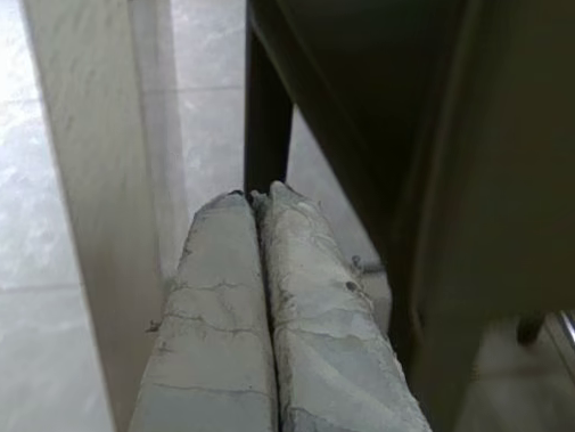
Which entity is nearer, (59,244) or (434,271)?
(434,271)

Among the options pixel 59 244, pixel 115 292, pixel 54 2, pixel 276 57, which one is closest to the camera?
pixel 54 2

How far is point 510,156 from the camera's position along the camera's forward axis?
0.979 ft

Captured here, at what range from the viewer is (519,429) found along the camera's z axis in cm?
97.8

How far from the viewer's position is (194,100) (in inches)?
62.77

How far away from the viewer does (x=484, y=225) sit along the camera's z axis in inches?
12.63

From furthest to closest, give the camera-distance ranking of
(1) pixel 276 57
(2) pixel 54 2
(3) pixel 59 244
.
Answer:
(3) pixel 59 244 → (1) pixel 276 57 → (2) pixel 54 2

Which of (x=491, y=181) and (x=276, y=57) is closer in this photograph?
(x=491, y=181)

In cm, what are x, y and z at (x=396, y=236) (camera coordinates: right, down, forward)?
(5.3, 1.0, 37.7)

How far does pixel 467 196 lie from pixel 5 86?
5.018ft

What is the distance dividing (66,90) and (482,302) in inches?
8.29

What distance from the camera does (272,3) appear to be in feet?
1.999

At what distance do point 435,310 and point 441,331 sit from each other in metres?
0.016

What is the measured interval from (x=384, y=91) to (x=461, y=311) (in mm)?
190

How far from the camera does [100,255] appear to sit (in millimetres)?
330

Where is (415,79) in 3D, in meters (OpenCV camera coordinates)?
(0.082, -0.090, 0.508)

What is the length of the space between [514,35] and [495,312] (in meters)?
0.146

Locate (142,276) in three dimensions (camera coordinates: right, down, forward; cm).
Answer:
(-6.8, 2.8, 33.8)

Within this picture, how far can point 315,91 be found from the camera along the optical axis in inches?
20.32

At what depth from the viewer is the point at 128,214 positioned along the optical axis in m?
0.315

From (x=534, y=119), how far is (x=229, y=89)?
1.387 metres

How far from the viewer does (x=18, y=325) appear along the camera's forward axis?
3.522 feet
